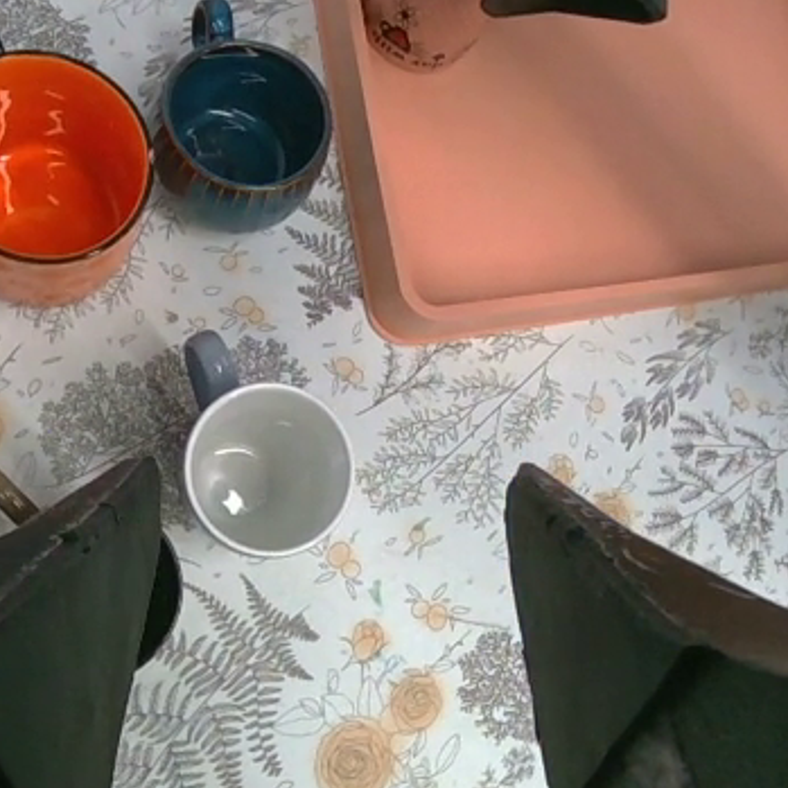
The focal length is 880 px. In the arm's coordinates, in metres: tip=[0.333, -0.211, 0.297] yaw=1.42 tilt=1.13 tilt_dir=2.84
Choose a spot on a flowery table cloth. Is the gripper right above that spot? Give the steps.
Flowery table cloth: pixel (328, 739)
Going straight down, the gripper lands at: (154, 546)
Offset right in the picture ≈ 0.087 m
Offset up in the picture ≈ -0.089 m
Picture right, in the arm's axes = (cos(yaw), sin(yaw)) = (cos(1.42), sin(1.42)) = (0.150, 0.989)
Picture up, in the arm's axes = (-sin(yaw), cos(yaw)) = (-0.989, 0.150)
Move = offset right × picture right + offset up × picture up = 0.087 × (0.150, 0.989) + (-0.089) × (-0.989, 0.150) = (0.101, 0.073) m
Target = tip + move = (0.333, -0.211) + (0.101, 0.073) = (0.434, -0.138) m
Length of the move = √(0.101² + 0.073²) = 0.125 m
Lined up (within 0.02 m)? 0.125 ≥ 0.02, so no
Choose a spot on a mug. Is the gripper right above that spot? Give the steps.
Mug: pixel (242, 136)
Going straight down, the gripper lands at: (154, 546)
Offset right in the picture ≈ 0.032 m
Offset up in the picture ≈ 0.208 m
Picture right, in the arm's axes = (cos(yaw), sin(yaw)) = (cos(1.42), sin(1.42)) = (0.150, 0.989)
Picture up, in the arm's axes = (-sin(yaw), cos(yaw)) = (-0.989, 0.150)
Move = offset right × picture right + offset up × picture up = 0.032 × (0.150, 0.989) + 0.208 × (-0.989, 0.150) = (-0.201, 0.063) m
Target = tip + move = (0.333, -0.211) + (-0.201, 0.063) = (0.132, -0.148) m
Length of the move = √((-0.201)² + 0.063²) = 0.211 m
Lined up (within 0.02 m)? 0.211 ≥ 0.02, so no
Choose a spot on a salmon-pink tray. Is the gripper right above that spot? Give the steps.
Salmon-pink tray: pixel (590, 168)
Going straight down, the gripper lands at: (154, 546)
Offset right in the picture ≈ 0.232 m
Offset up in the picture ≈ 0.217 m
Picture right, in the arm's axes = (cos(yaw), sin(yaw)) = (cos(1.42), sin(1.42)) = (0.150, 0.989)
Picture up, in the arm's axes = (-sin(yaw), cos(yaw)) = (-0.989, 0.150)
Move = offset right × picture right + offset up × picture up = 0.232 × (0.150, 0.989) + 0.217 × (-0.989, 0.150) = (-0.180, 0.262) m
Target = tip + move = (0.333, -0.211) + (-0.180, 0.262) = (0.153, 0.051) m
Length of the move = √((-0.180)² + 0.262²) = 0.318 m
Lined up (within 0.02 m)? 0.318 ≥ 0.02, so no
